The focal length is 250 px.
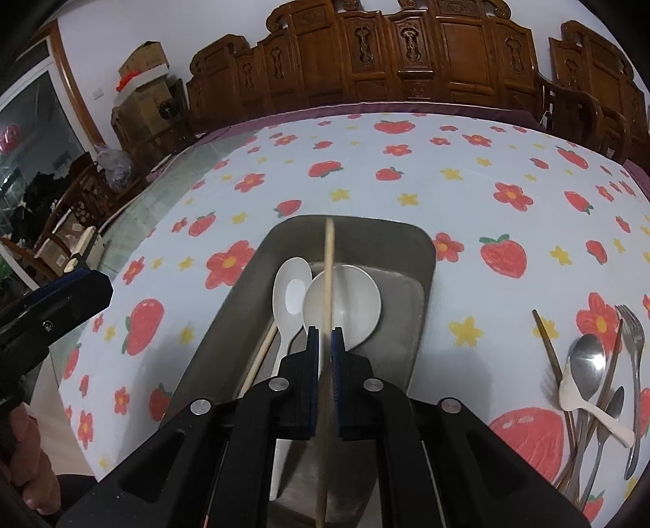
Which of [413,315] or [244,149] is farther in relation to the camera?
[244,149]

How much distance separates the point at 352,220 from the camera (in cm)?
17.7

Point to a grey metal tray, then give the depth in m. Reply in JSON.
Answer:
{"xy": [410, 260], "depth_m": 0.177}

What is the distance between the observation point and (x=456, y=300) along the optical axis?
0.174 m

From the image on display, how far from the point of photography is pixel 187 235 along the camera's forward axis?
1.098 feet

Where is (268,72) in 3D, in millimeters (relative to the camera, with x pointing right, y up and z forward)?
(-308, 1127, 1035)

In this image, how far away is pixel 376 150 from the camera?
355 mm

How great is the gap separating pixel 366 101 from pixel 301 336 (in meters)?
1.194

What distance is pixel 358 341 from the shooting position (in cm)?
16.3

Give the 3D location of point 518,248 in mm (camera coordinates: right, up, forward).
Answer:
(185, 24, 184)

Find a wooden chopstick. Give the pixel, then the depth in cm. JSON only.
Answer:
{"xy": [259, 358], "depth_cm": 17.8}

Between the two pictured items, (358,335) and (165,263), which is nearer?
(358,335)

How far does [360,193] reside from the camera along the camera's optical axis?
28.8cm

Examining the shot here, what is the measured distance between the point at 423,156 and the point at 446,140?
8.6cm

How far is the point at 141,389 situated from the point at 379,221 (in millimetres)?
274

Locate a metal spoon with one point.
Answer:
(587, 362)

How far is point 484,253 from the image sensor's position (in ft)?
0.630

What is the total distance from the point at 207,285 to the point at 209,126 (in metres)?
1.705

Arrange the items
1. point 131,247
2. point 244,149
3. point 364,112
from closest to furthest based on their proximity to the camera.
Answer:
point 131,247, point 244,149, point 364,112

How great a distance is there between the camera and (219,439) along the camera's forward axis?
6.3cm

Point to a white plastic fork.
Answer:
(571,395)
